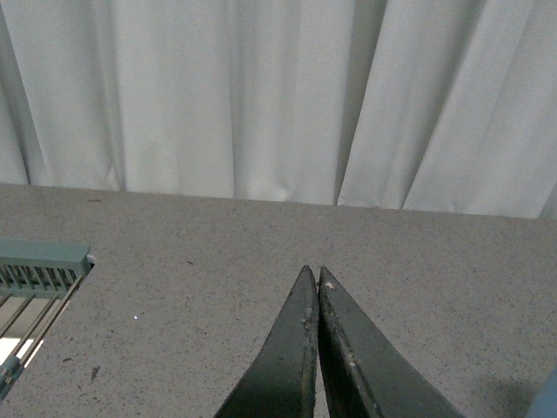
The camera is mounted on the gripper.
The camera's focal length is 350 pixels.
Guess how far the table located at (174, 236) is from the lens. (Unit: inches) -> 21.6in
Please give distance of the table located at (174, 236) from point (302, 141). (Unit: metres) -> 0.266m
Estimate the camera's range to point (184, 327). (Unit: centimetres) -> 40.7cm
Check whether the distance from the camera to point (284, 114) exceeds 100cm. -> No
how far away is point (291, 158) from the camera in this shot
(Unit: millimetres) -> 621mm
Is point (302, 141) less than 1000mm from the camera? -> Yes
